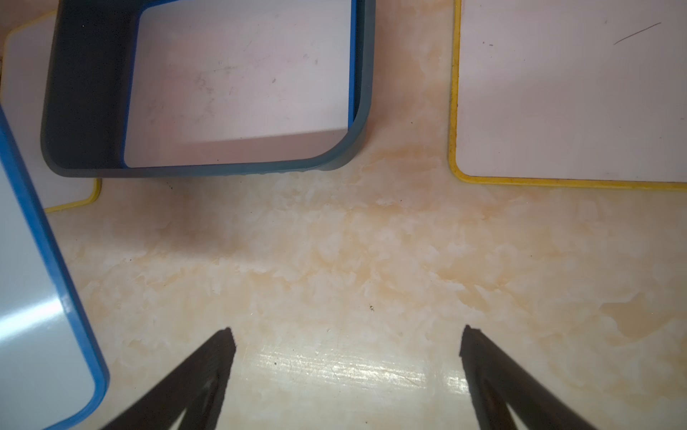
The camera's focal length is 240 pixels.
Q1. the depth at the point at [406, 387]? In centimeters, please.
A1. 21.7 centimeters

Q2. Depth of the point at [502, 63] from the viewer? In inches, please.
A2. 8.8 inches

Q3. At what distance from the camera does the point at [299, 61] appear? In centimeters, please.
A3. 26.2 centimeters

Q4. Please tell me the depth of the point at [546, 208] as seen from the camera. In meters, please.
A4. 0.208 meters

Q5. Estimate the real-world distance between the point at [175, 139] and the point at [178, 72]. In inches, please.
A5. 3.1 inches

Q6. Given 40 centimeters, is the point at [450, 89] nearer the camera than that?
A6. Yes

